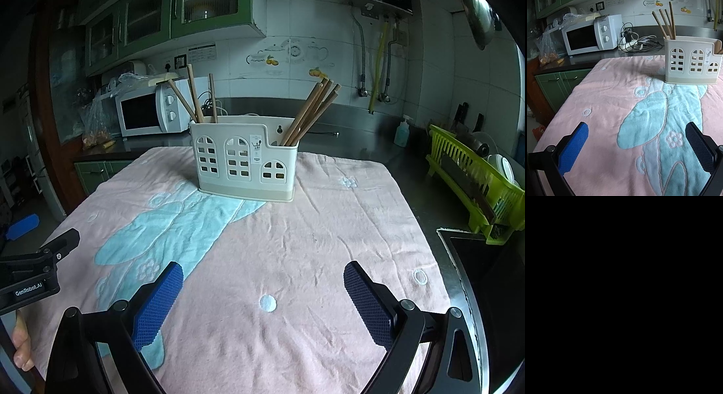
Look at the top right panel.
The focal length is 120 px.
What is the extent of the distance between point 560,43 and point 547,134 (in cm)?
99.6

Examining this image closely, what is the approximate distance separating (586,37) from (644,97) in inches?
27.72

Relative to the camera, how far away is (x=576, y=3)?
77.0cm

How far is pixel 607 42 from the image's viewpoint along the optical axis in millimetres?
758

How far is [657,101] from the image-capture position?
12.19 inches

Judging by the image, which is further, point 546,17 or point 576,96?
point 546,17

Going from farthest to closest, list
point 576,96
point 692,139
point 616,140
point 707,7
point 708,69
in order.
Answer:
point 707,7 > point 576,96 > point 708,69 > point 616,140 > point 692,139

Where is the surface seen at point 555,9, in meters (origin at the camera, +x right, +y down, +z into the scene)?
(-0.651, -0.749, 0.709)

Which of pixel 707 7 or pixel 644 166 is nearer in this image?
pixel 644 166

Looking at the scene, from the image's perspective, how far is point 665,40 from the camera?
11.34 inches

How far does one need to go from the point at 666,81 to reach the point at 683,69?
0.233ft

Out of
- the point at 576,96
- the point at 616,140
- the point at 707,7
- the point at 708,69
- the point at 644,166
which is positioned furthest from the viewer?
the point at 707,7

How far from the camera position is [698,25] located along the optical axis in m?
0.792

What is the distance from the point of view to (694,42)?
0.259 metres

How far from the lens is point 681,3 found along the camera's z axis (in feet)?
2.331

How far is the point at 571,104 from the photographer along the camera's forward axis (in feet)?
1.183

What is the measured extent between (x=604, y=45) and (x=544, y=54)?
610 mm

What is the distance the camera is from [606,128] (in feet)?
0.893

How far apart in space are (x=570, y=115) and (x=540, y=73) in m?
0.846

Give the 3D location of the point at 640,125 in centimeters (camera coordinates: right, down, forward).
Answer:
(3.5, 6.1, 26.3)

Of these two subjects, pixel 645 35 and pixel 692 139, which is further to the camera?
pixel 645 35

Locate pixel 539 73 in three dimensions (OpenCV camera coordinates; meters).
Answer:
(-0.786, -0.196, 0.874)

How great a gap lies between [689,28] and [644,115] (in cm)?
100.7
